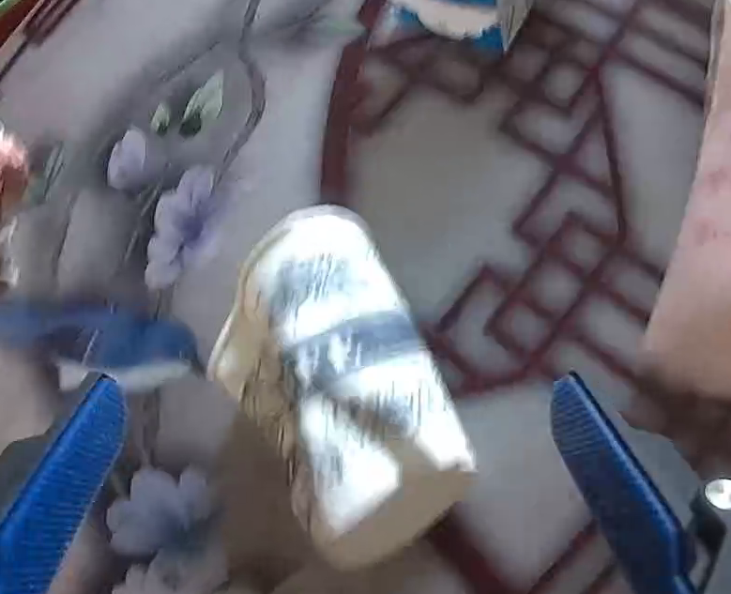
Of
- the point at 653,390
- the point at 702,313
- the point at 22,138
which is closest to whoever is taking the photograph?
the point at 702,313

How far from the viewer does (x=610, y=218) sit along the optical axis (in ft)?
0.578

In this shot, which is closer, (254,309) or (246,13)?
(254,309)

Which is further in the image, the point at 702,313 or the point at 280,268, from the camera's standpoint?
the point at 280,268

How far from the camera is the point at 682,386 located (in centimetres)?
15.7

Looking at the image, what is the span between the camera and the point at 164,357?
0.704 feet

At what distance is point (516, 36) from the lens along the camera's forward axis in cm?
20.2

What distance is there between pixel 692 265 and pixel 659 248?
31mm

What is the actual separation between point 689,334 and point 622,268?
39 mm

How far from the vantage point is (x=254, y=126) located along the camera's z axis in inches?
8.98

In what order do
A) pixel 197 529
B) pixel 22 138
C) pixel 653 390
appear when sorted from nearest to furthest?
pixel 653 390 → pixel 197 529 → pixel 22 138

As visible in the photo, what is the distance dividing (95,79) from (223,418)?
198 millimetres

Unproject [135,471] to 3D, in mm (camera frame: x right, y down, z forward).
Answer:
(-88, 71, 207)

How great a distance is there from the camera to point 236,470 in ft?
0.639

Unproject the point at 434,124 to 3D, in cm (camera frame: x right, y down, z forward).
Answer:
(2.6, -6.2, 20.3)

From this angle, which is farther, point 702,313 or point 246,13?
point 246,13

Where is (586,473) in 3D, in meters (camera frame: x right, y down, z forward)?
(0.041, 0.034, 0.100)

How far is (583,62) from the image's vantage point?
0.191 metres

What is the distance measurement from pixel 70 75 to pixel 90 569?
258 millimetres

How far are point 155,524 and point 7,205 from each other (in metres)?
0.128

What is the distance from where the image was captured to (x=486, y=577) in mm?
162

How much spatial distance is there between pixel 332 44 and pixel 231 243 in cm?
9.4

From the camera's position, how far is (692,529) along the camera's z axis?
7.0cm
